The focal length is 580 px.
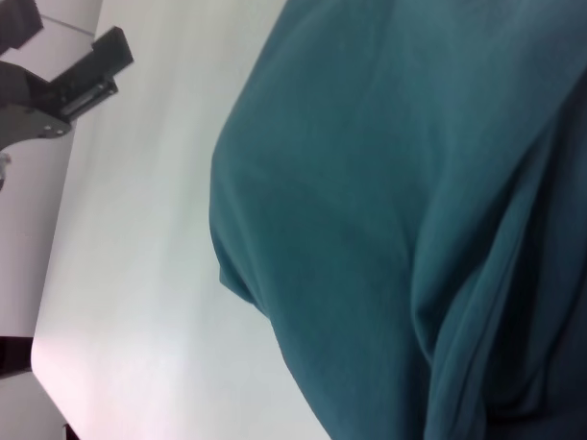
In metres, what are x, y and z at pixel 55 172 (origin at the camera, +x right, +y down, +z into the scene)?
(-0.307, -0.061, 0.760)

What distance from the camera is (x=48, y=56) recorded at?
2.384ft

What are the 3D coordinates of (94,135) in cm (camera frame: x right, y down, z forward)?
(-21.9, -9.2, 64.6)

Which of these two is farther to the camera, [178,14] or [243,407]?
[178,14]

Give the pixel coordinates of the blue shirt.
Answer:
(397, 212)

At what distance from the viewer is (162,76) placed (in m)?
0.533

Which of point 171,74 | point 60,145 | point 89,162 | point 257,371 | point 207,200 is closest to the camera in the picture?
point 257,371

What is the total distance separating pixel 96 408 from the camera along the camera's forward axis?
54.8 cm

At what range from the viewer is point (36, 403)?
1.794 metres

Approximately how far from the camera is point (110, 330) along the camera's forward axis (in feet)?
1.780

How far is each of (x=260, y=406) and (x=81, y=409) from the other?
0.967ft

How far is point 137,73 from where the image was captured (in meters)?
0.579

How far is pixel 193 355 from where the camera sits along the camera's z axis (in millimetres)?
428

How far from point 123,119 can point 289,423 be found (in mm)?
375

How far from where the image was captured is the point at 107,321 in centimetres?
55.0

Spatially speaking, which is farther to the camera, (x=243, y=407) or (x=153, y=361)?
(x=153, y=361)

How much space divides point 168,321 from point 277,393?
0.146 metres

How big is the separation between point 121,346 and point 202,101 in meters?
0.229
